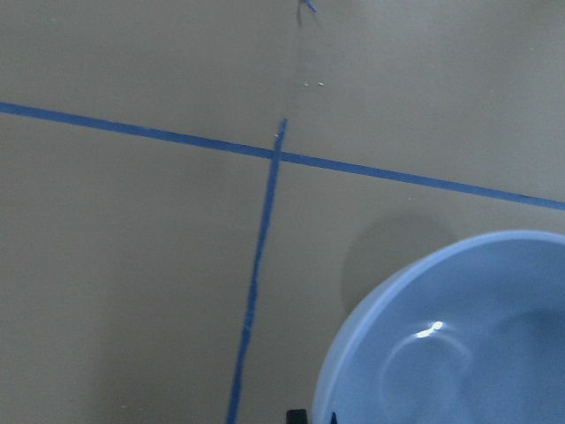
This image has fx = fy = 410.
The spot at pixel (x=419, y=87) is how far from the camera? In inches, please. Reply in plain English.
Seen from the camera, the spot at pixel (x=419, y=87) lies at a depth of 18.7 in.
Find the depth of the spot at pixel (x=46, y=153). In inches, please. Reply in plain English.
Along the camera's viewing axis, the spot at pixel (x=46, y=153) is 15.8 in out.
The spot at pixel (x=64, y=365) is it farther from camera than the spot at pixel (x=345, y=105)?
No
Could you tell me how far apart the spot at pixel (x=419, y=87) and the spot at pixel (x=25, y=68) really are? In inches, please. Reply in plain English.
The estimated distance from the spot at pixel (x=25, y=68) to the spot at pixel (x=419, y=87) is 16.5 in.
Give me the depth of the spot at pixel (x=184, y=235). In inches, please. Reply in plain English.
From where the picture was taken, the spot at pixel (x=184, y=235) is about 16.5 in away.
